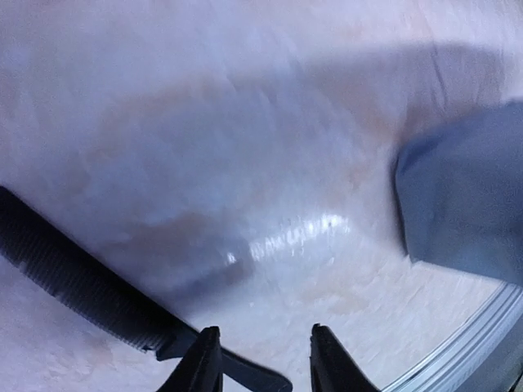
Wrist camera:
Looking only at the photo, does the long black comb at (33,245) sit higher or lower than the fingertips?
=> higher
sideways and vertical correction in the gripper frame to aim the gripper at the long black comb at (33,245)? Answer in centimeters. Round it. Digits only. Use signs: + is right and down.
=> (-9, -3)
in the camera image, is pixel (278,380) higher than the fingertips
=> no
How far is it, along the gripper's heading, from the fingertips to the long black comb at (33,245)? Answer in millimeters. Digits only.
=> 11
